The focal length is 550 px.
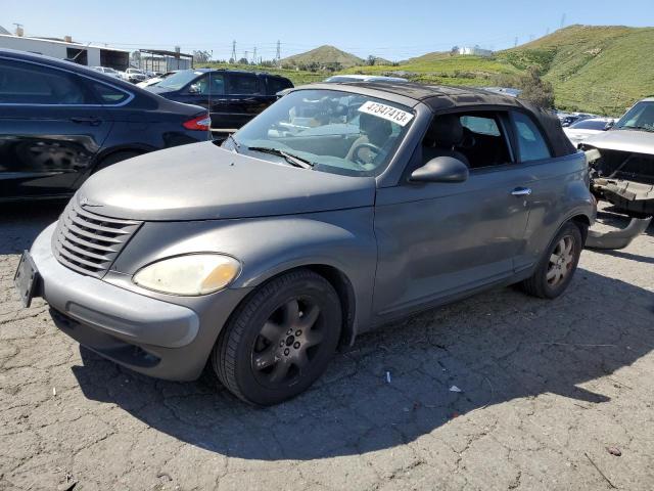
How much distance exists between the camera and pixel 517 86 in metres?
39.7

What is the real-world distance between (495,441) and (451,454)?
0.30 metres

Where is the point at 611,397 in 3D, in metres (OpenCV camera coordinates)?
(1.80, 0.96, 3.44)

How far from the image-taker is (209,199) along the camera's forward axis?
2.73 meters

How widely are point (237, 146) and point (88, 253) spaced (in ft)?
4.60

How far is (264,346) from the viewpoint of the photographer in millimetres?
2766

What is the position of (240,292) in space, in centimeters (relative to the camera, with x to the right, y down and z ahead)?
(-40, 21, 252)

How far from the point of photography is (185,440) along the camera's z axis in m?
2.58

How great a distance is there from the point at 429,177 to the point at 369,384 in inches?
50.0

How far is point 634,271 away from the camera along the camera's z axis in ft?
20.0

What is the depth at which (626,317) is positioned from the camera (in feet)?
15.6

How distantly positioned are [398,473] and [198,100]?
1026 centimetres

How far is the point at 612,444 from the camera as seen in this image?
117 inches

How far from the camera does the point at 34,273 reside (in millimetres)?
2783

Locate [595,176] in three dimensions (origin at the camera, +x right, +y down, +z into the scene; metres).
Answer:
(3.93, -1.01, 8.00)

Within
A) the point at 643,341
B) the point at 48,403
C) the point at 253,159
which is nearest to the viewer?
the point at 48,403

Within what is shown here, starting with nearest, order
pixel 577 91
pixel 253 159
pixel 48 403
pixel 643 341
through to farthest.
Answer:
pixel 48 403, pixel 253 159, pixel 643 341, pixel 577 91

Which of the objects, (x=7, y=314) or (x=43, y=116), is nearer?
(x=7, y=314)

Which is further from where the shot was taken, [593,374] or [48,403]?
[593,374]

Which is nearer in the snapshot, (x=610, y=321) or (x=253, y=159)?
(x=253, y=159)

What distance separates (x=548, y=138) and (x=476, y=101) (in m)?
0.97

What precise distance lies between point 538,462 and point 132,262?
7.28 feet

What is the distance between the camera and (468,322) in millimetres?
4250
